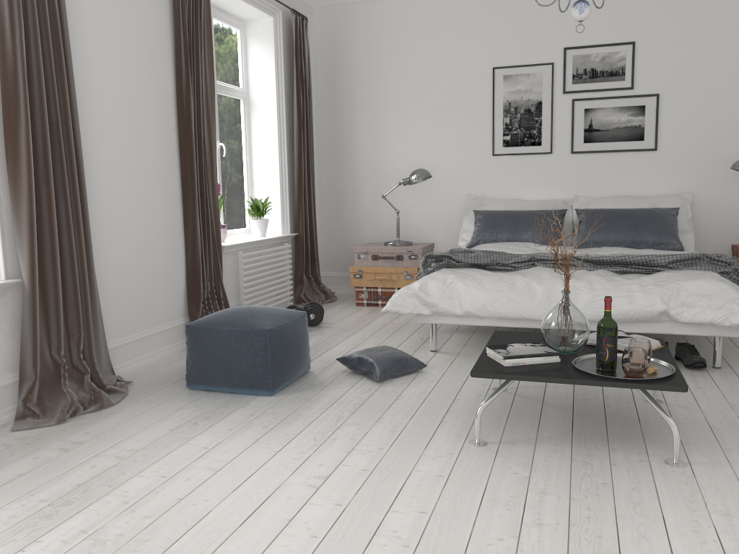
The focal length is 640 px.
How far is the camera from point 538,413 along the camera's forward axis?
303cm

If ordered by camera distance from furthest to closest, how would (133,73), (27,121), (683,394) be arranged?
1. (133,73)
2. (683,394)
3. (27,121)

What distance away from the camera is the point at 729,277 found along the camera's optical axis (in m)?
3.85

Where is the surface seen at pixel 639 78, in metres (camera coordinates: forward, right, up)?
(5.60, 2.36, 1.73)

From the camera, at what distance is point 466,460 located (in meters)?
2.52

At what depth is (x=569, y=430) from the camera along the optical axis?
281 centimetres

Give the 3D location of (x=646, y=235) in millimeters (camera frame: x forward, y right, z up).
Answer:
(5111, 2210, 331)

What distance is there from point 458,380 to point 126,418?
1.74 meters

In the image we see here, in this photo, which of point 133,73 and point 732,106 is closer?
point 133,73

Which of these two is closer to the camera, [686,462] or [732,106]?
[686,462]

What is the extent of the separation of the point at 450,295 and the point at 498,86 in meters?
2.82

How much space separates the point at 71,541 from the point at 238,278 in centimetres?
326

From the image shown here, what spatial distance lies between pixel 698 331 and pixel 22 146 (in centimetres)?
366

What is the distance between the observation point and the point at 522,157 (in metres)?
5.99

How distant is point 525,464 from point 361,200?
4386mm

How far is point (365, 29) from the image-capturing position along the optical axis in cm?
629

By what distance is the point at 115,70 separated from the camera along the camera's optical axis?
3746mm

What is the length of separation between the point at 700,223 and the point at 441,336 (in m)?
2.71

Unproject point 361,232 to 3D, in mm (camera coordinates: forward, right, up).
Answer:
(6589, -85, 457)

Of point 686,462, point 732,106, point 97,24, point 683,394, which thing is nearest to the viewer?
point 686,462

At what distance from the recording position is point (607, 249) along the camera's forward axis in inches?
203

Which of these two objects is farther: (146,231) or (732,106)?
(732,106)

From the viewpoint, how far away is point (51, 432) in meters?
2.92
